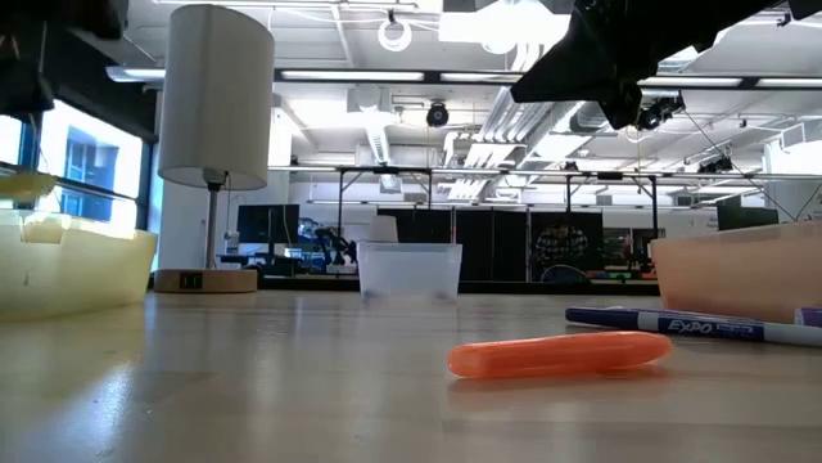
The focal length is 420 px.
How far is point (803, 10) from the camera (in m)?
0.299
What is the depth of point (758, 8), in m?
0.293
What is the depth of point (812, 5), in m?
0.290
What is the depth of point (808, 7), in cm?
29.3
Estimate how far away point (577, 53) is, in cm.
32.1
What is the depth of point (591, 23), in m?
0.298
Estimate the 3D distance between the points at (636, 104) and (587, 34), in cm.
8.8
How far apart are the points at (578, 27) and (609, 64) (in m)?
0.041
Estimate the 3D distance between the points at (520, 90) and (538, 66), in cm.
2.2
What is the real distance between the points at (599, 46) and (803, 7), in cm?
14.7
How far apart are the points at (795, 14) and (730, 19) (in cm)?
5.9
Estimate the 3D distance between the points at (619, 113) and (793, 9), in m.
0.129
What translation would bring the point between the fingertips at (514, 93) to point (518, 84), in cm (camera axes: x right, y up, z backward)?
0.2, 0.6, 0.5
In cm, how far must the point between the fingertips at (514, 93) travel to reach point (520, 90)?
0.8
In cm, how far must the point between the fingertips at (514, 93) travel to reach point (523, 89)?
1.0
